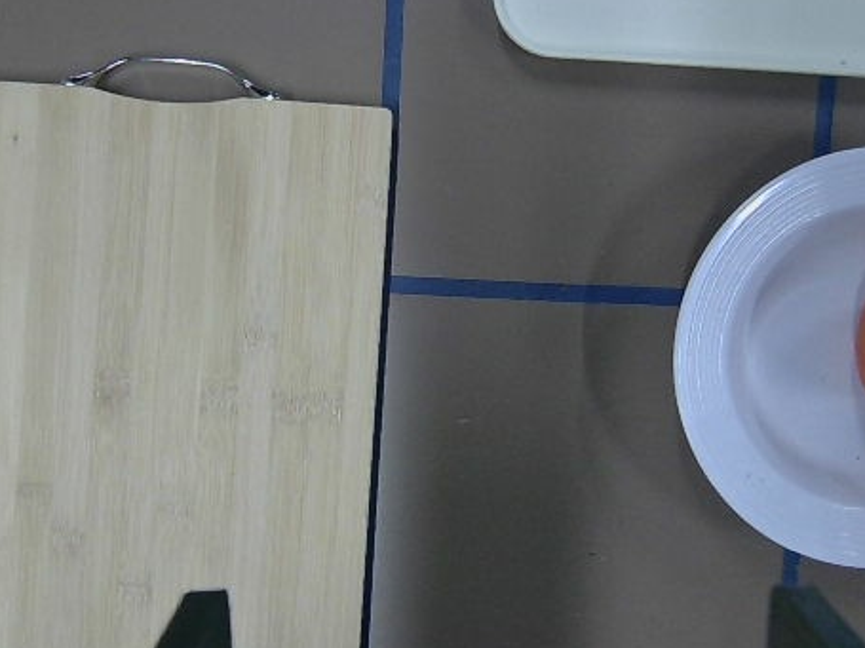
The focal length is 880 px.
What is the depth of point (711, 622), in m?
0.499
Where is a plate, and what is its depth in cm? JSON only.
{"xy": [850, 483], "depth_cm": 48.0}
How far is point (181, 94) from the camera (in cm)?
47.4
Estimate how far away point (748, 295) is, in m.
0.467
